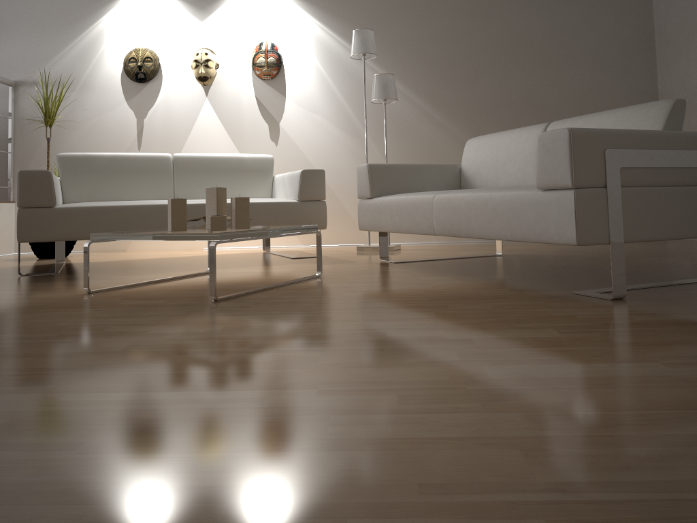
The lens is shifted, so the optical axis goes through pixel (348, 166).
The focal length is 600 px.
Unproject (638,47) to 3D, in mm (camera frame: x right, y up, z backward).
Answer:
(2433, 997, -5008)

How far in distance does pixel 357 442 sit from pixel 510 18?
4.72 meters

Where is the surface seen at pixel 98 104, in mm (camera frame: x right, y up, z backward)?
(-2162, 532, -5152)

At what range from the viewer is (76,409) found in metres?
1.03

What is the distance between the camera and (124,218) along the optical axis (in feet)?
11.1

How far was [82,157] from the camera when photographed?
394 cm

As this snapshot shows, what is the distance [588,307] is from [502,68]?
3.46 meters

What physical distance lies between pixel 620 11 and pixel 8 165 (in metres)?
5.37

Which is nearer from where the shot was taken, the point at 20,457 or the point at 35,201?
the point at 20,457

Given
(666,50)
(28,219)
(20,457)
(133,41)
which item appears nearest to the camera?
(20,457)

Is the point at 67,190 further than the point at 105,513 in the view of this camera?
Yes

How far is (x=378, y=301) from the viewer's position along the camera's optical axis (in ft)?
6.87

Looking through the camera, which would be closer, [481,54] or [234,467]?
[234,467]

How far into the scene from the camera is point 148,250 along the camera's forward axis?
16.5 feet

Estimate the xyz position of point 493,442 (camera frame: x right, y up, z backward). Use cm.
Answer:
(20, -39, -84)

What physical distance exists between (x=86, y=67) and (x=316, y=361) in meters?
4.63

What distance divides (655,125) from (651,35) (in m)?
3.06

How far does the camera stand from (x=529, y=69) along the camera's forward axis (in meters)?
5.03

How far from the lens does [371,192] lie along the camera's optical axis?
340cm

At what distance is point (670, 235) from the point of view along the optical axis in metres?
2.10

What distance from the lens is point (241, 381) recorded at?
1172mm

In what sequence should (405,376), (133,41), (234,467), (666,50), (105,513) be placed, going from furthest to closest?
(133,41) → (666,50) → (405,376) → (234,467) → (105,513)

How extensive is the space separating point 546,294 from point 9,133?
477 centimetres
